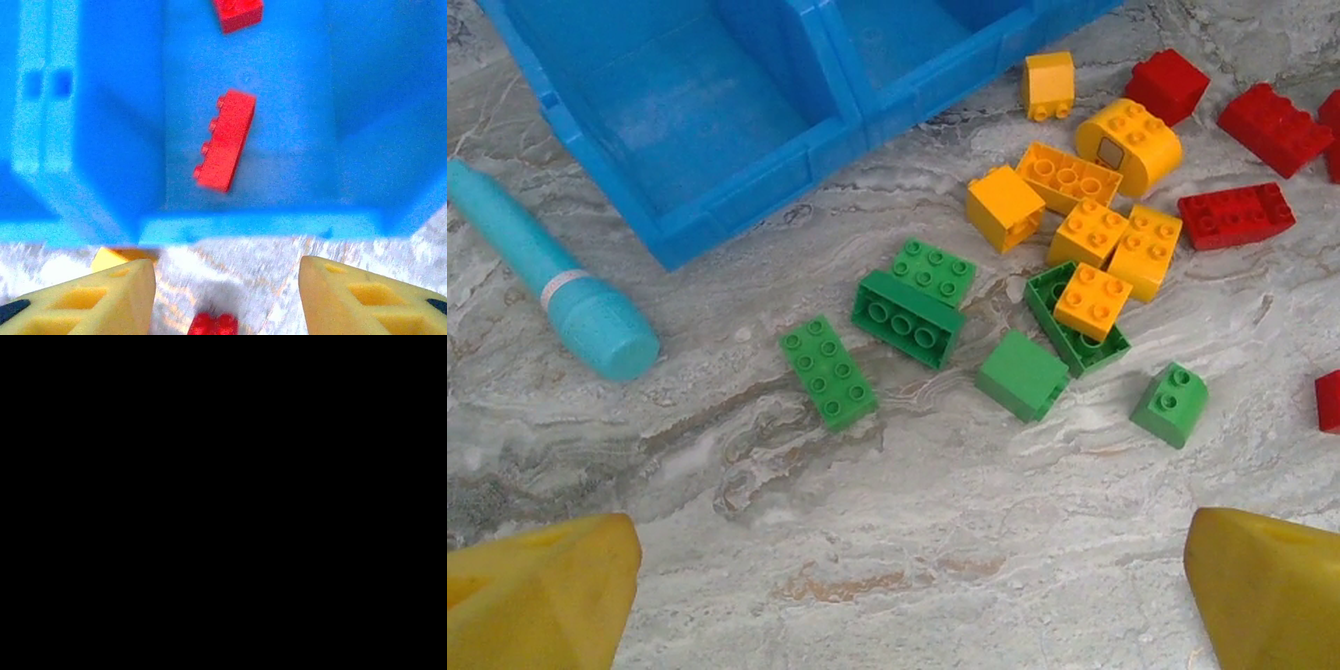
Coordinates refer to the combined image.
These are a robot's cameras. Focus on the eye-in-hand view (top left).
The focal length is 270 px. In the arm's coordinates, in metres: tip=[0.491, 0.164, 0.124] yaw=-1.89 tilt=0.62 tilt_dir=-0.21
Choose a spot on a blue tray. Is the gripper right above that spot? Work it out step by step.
Blue tray: pixel (244, 226)
Spot straight below the gripper: (237, 241)
Offset right in the image ≈ 0.006 m
Offset up in the image ≈ 0.014 m
Image right, in the arm's axes = (cos(yaw), sin(yaw)) = (cos(-1.89), sin(-1.89)) = (-0.314, -0.949)
Image up, in the arm's axes = (-sin(yaw), cos(yaw)) = (0.949, -0.314)
Move = offset right · image right + offset up · image up = 0.006 · (-0.314, -0.949) + 0.014 · (0.949, -0.314) = (0.011, -0.010) m
Goal = tip + move = (0.491, 0.164) + (0.011, -0.010) = (0.502, 0.154) m
Distance to move = √(0.011² + (-0.010)²) = 0.015 m
Lined up (within 0.02 m)? 0.015 < 0.02, so yes
